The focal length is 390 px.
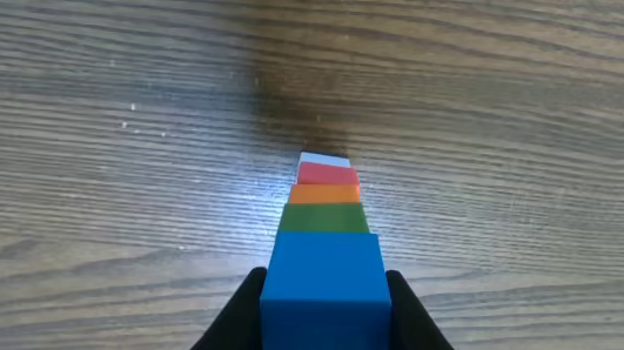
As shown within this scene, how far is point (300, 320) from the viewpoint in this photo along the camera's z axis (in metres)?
0.07

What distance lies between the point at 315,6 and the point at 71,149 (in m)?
0.15

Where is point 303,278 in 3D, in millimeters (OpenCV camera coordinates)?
(-2, 21, 79)

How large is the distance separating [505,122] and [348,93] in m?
0.08

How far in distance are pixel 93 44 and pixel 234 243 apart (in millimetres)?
125

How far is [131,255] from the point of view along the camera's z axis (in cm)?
22.1

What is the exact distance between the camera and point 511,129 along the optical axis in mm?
197

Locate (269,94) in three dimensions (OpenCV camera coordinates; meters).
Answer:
(-0.021, -0.041, 0.196)

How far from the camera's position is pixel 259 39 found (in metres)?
0.19

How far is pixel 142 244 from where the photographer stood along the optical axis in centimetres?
21.9

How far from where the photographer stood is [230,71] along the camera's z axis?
193 millimetres

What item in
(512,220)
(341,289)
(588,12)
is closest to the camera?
(341,289)

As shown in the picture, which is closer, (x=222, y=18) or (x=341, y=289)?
(x=341, y=289)

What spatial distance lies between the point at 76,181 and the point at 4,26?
0.269 ft

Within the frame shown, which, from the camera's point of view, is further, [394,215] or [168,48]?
[394,215]

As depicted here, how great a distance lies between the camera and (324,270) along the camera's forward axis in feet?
0.27

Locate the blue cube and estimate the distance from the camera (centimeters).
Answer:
(324, 269), 8.2 centimeters

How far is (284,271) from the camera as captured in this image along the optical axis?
0.08 m
